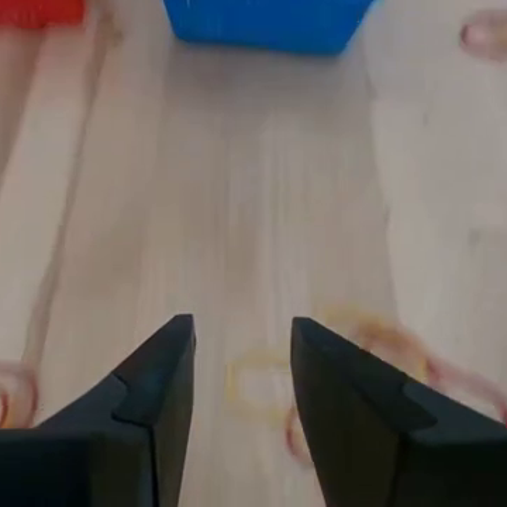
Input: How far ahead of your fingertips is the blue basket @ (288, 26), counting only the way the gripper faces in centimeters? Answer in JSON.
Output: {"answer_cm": 25.1}
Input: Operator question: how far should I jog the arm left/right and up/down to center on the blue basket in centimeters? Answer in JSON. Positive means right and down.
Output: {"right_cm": 4.6, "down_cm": -9.3}
